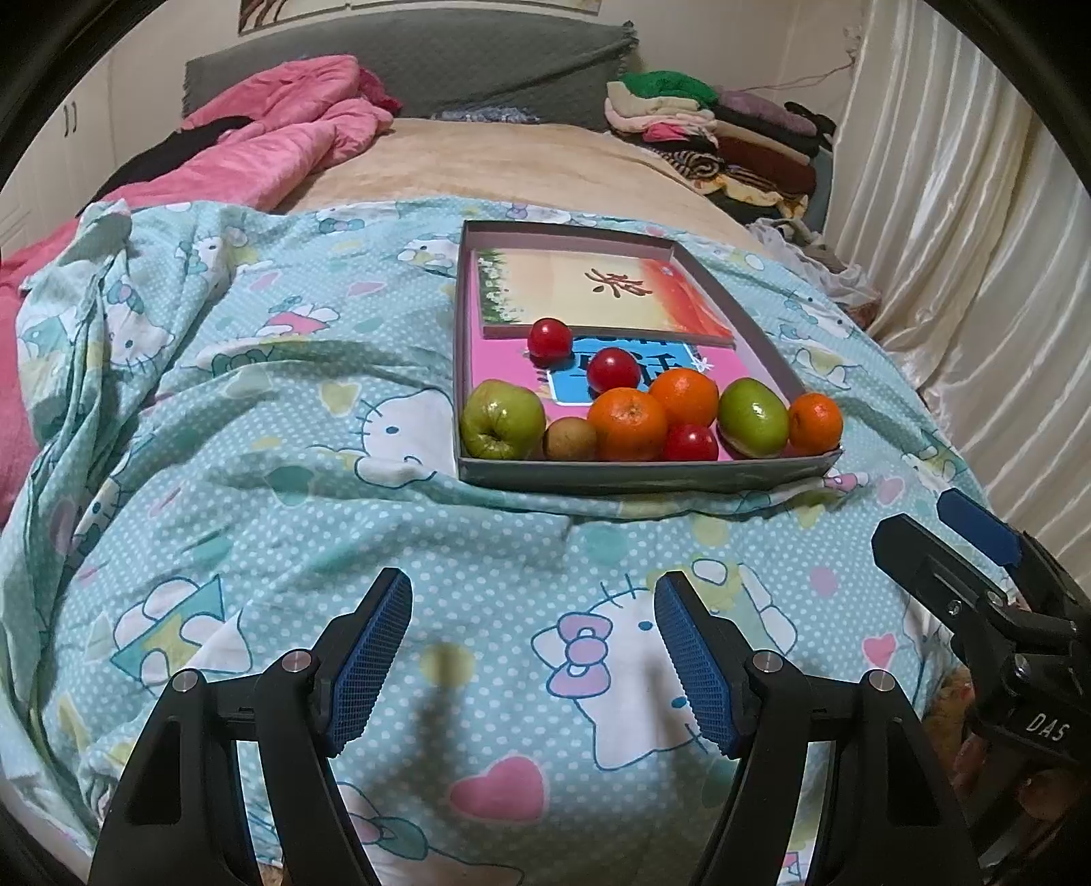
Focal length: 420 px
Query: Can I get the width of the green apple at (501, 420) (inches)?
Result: 1.5 in wide.
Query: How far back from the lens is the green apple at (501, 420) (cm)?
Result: I'd estimate 17.7 cm.
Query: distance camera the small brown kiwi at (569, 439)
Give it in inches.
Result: Looks like 7.7 in.
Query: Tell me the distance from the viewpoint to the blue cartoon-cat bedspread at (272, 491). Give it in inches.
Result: 6.9 in from the camera.
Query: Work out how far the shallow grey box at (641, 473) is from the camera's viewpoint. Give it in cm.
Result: 18.7 cm.
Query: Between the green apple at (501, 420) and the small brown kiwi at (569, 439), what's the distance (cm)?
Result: They're about 3.6 cm apart.
